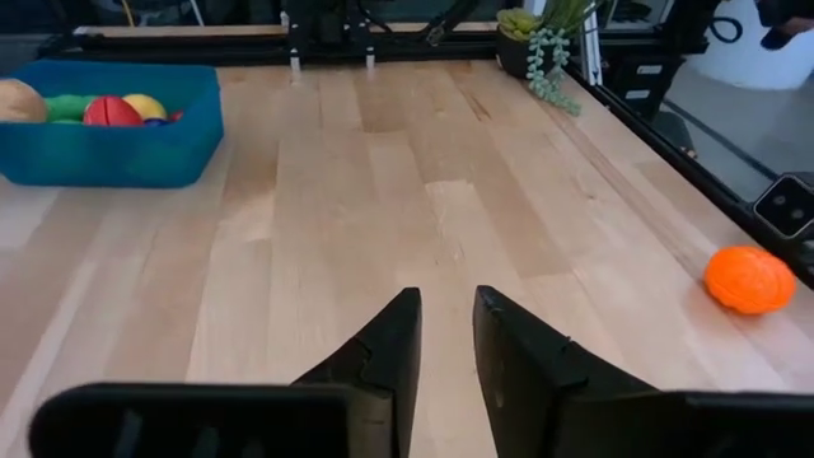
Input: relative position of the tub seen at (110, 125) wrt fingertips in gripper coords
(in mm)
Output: 254 millimeters left, 25 millimeters up and 242 millimeters forward.
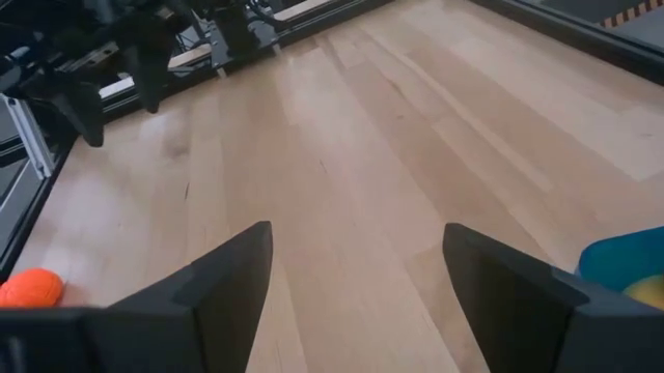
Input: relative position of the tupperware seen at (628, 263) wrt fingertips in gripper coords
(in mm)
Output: 147 millimeters right, 46 millimeters down and 56 millimeters forward.
